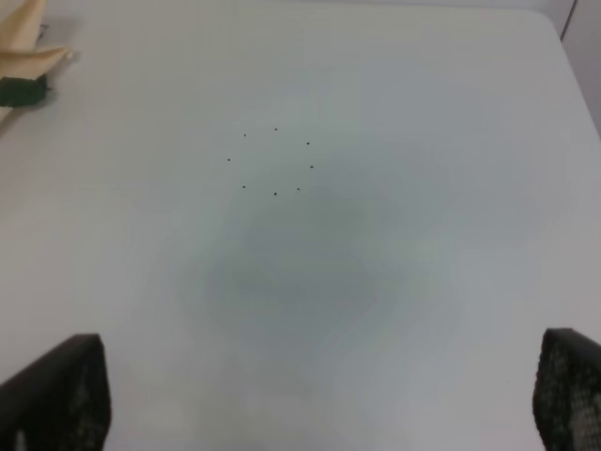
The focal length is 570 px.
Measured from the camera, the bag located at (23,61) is 57.8 cm away.
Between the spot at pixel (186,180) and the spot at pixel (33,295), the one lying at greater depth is the spot at pixel (186,180).
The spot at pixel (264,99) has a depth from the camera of 56.2 cm.
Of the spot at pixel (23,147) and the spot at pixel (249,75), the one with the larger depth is the spot at pixel (249,75).
